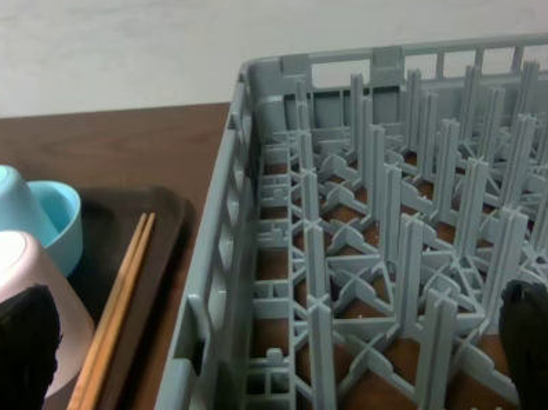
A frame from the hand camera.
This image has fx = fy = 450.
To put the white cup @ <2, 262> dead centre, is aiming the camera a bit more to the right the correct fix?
No.
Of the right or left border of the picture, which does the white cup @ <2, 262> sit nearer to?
Left.
